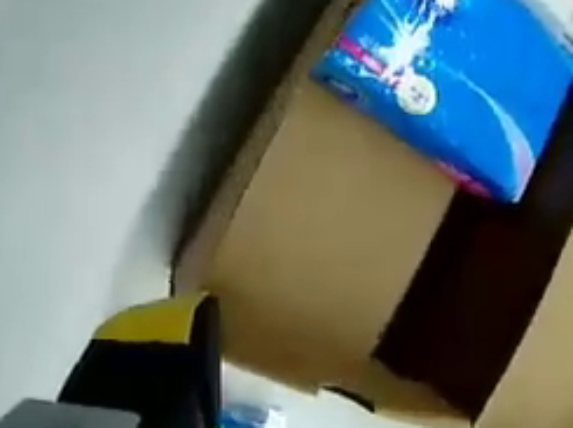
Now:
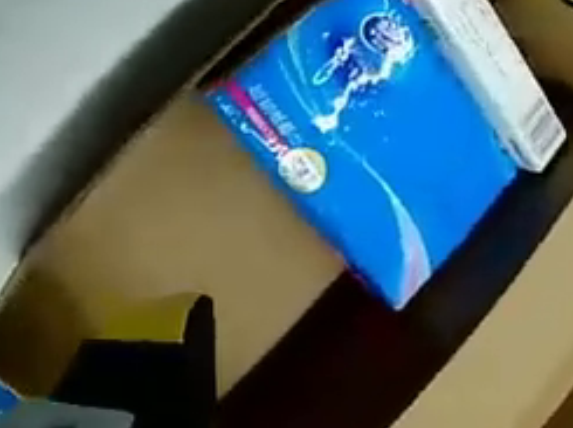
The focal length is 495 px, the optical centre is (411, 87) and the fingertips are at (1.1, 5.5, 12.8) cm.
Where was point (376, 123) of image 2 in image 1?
[462, 43]
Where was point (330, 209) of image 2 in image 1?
[445, 124]
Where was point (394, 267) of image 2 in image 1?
[506, 163]
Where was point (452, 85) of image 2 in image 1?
[508, 2]
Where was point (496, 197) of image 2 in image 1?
[568, 87]
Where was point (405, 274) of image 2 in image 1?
[516, 167]
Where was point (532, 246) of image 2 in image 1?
out of view
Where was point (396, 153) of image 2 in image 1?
[484, 65]
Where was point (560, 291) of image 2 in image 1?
out of view
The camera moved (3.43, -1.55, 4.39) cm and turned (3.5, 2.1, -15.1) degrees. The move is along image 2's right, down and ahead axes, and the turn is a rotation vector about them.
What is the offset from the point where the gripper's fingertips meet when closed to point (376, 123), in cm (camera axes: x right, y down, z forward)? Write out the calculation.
In image 1: (462, 43)
Lens distortion: small
With the camera's turn undone = (462, 43) rotated by (-3.5, -2.1, 15.1) degrees = (449, 85)
Parallax in x = 449 - 376 = 73 px
Pixels from centre = 449 - 411 = 38 px
Depth = (focal length * move right - pixels from centre * move ahead) / parallax = (495 * 3.43 - 38 * 4.39) / 73 = (1697.85 - 166.82) / 73 = 1531.03 / 73 = 21.0 cm
Right of the camera = (x - centre x) * depth / focal length = (376 - 411) * 21.0 / 495 = -1.5 cm
Down from the camera = (y - centre y) * depth / focal length = (123 - 87) * 21.0 / 495 = 1.5 cm
Offset = (right, down, depth) - fingertips = (-1.5, 1.5, 21.0) - (1.1, 5.5, 12.8) = (-2.6, -4.0, 8.2) cm
Would the fingertips close on that exact spot? no
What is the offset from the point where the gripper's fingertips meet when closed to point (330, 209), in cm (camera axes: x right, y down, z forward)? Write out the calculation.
In image 1: (445, 124)
Lens distortion: small
With the camera's turn undone = (445, 124) rotated by (-3.5, -2.1, 15.1) degrees = (412, 159)
Parallax in x = 412 - 330 = 82 px
Pixels from centre = 412 - 411 = 1 px
Depth = (focal length * move right - pixels from centre * move ahead) / parallax = (495 * 3.43 - 1 * 4.39) / 82 = (1697.85 - 4.39) / 82 = 1693.46 / 82 = 20.7 cm
Right of the camera = (x - centre x) * depth / focal length = (330 - 411) * 20.7 / 495 = -3.4 cm
Down from the camera = (y - centre y) * depth / focal length = (209 - 87) * 20.7 / 495 = 5.1 cm
Offset = (right, down, depth) - fingertips = (-3.4, 5.1, 20.7) - (1.1, 5.5, 12.8) = (-4.5, -0.4, 7.9) cm
Would the fingertips close on that exact spot? no
